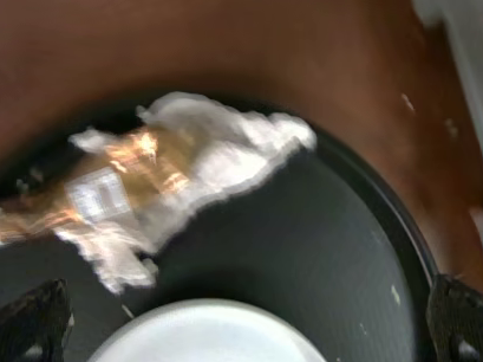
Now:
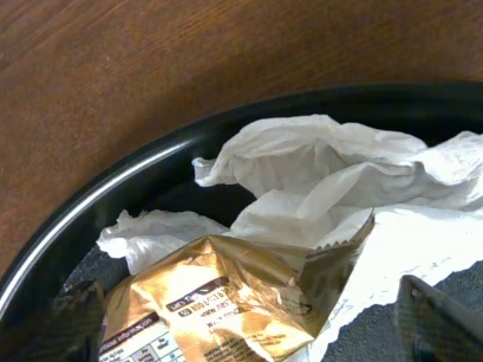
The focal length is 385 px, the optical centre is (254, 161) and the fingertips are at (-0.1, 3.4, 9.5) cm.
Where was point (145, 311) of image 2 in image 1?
[109, 165]
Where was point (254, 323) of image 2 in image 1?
[165, 172]
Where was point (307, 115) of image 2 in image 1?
[197, 94]
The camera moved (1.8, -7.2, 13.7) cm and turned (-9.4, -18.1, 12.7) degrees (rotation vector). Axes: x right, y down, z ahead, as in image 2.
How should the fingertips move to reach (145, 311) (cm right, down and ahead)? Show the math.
Same point in image 1: (109, 165)
Lens distortion: small
With the camera's turn undone = (109, 165) rotated by (9.4, 18.1, -12.7) degrees = (233, 120)
Parallax in y = 120 - 311 = -191 px
Pixels from centre = 120 - 161 = -41 px
Depth = (focal length × move down - pixels from centre × move ahead) / parallax = (385 × (-7.2) - (-41) × 13.7) / (-191) = (-2772 - (-561.7)) / (-191) = -2210.3 / (-191) = 11.6 cm
Right of the camera = (x - centre x) × depth / focal length = (145 - 254) × 11.6 / 385 = -3.3 cm
Down from the camera = (y - centre y) × depth / focal length = (311 - 161) × 11.6 / 385 = 4.5 cm
Offset = (right, down, depth) - fingertips = (-3.3, 4.5, 11.6) - (-0.1, 3.4, 9.5) = (-3.2, 1.1, 2.1) cm
Between the fingers? no
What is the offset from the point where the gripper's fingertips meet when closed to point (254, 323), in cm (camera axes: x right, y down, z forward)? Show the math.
Same point in image 1: (165, 172)
Lens distortion: small
With the camera's turn undone = (165, 172) rotated by (9.4, 18.1, -12.7) degrees = (285, 115)
Parallax in y = 115 - 323 = -208 px
Pixels from centre = 115 - 161 = -46 px
Depth = (focal length × move down - pixels from centre × move ahead) / parallax = (385 × (-7.2) - (-46) × 13.7) / (-208) = (-2772 - (-630.2)) / (-208) = -2141.8 / (-208) = 10.3 cm
Right of the camera = (x - centre x) × depth / focal length = (254 - 254) × 10.3 / 385 = 0.0 cm
Down from the camera = (y - centre y) × depth / focal length = (323 - 161) × 10.3 / 385 = 4.3 cm
Offset = (right, down, depth) - fingertips = (0.0, 4.3, 10.3) - (-0.1, 3.4, 9.5) = (0.1, 0.9, 0.8) cm
Between the fingers? maybe
